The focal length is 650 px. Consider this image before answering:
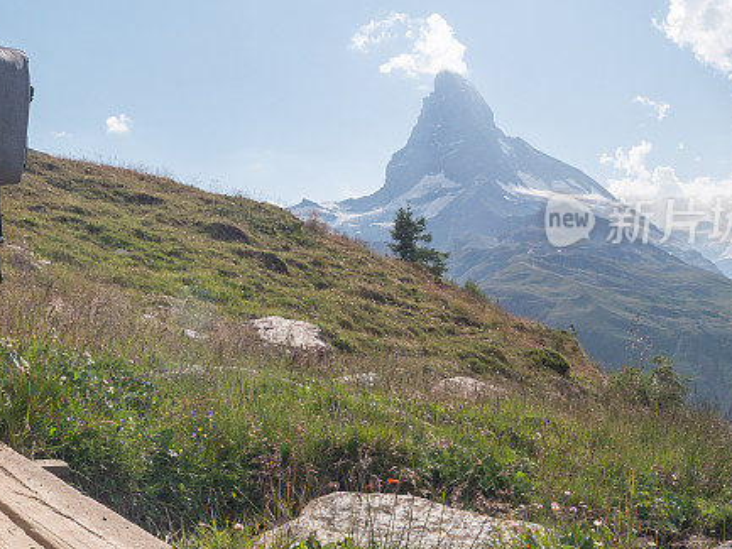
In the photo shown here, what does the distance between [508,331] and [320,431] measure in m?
19.7

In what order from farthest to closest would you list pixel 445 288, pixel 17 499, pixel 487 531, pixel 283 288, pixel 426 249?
pixel 426 249 > pixel 445 288 > pixel 283 288 > pixel 487 531 > pixel 17 499

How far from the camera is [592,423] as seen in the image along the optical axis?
8356mm

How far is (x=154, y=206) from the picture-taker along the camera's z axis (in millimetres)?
26858

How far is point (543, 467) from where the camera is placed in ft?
20.5

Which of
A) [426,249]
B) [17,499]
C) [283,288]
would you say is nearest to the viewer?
[17,499]

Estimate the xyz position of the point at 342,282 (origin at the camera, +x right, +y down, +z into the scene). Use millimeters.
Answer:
(-930, 266, 23194)

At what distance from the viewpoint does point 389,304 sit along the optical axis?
22.6m

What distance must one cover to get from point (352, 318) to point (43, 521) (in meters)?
16.8

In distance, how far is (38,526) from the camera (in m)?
2.89

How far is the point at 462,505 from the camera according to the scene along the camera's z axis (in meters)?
5.53

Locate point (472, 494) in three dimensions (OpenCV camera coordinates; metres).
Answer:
(0.84, 1.83, 5.91)

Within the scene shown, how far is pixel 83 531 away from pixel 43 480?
635 mm

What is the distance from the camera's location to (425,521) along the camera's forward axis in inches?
156

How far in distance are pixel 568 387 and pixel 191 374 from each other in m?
11.8

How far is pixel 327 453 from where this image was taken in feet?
18.4

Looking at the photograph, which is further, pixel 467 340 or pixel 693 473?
pixel 467 340

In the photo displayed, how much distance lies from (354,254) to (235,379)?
21.3m

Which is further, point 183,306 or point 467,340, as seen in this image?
point 467,340

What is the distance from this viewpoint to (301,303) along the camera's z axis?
19305 millimetres

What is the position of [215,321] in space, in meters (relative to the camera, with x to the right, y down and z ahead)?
(-3.24, 1.02, 13.70)

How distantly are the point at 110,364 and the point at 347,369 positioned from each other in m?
4.73

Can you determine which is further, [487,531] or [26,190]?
[26,190]
